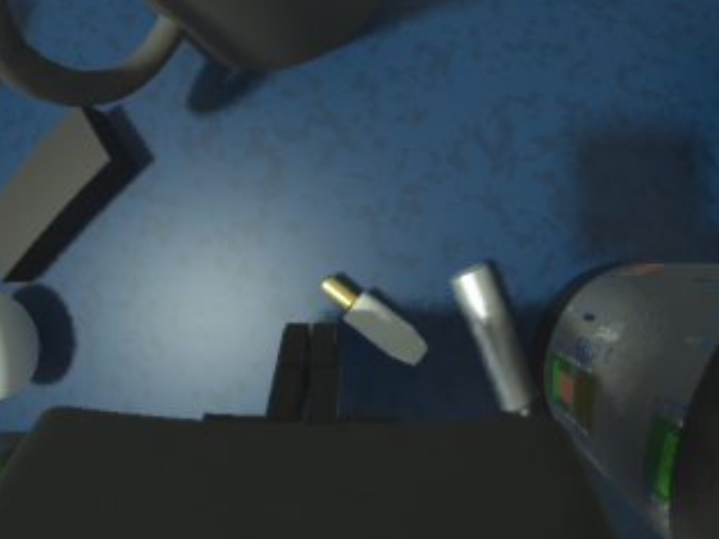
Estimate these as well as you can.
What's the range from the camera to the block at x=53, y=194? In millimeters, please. I'd estimate 126 millimeters.
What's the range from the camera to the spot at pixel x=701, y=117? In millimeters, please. I'd estimate 126 millimeters.
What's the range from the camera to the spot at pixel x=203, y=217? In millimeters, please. I'd estimate 140 millimeters.
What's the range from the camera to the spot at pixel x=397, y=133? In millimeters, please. I'd estimate 135 millimeters.
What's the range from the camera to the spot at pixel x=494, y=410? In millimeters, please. I'd estimate 134 millimeters.
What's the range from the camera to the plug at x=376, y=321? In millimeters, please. I'd estimate 126 millimeters.
